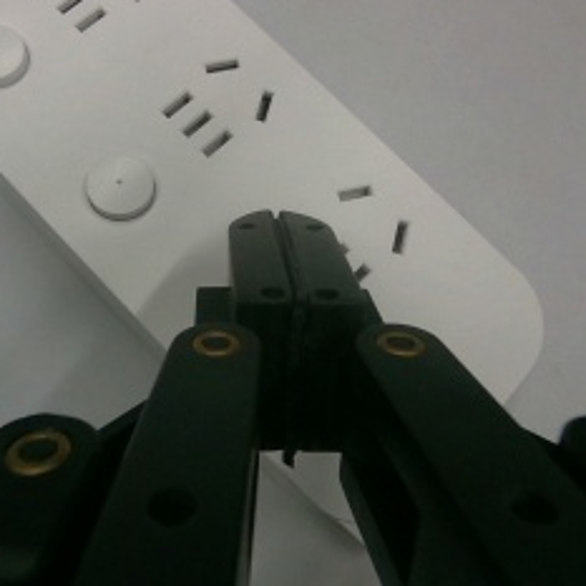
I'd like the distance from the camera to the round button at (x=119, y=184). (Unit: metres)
0.115 metres.
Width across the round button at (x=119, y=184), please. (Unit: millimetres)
14 millimetres.
